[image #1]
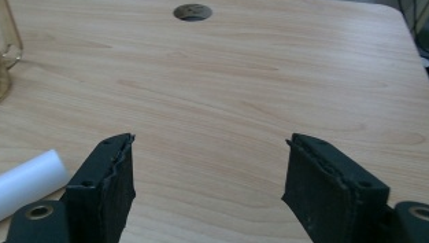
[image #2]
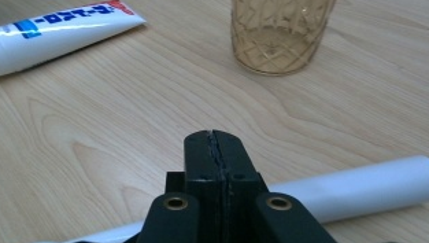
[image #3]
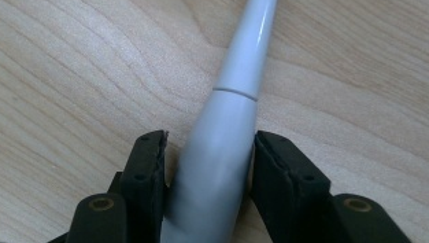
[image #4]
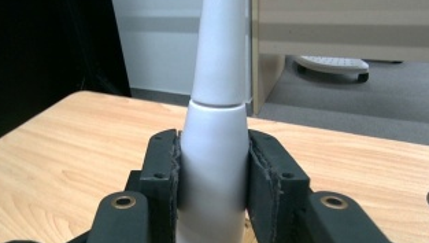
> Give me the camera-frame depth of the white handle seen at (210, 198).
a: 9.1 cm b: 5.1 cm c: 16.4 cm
a
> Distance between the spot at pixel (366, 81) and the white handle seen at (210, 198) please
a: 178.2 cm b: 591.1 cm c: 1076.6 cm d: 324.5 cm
a
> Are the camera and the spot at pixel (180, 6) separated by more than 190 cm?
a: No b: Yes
a
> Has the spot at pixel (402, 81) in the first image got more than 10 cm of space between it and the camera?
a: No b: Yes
b
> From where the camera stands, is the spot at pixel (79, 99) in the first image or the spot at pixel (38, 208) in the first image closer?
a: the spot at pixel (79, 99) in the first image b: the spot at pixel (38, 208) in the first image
b
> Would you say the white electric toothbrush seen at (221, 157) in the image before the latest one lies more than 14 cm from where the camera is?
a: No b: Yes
a
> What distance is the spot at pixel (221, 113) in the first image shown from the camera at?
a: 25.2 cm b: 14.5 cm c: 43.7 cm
a
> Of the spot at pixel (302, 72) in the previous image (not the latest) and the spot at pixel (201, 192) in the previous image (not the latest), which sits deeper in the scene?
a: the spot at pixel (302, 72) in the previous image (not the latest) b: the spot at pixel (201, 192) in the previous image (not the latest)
a
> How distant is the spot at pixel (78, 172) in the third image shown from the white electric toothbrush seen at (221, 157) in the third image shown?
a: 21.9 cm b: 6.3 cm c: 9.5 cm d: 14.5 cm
b
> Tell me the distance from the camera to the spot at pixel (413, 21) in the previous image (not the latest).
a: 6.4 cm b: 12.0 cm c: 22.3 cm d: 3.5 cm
b
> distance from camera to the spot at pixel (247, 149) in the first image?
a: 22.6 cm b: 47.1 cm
a
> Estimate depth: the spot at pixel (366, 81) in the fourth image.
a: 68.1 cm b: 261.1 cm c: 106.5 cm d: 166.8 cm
d
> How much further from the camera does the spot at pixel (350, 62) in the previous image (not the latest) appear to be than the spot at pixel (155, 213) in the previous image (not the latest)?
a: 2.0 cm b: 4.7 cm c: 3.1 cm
b
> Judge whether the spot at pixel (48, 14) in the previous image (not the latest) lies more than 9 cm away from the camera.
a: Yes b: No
a
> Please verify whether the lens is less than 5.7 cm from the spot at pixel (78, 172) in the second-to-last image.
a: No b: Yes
a
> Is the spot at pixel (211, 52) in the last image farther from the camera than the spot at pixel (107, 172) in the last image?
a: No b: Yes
a
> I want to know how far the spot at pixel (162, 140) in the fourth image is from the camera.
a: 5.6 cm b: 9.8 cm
b
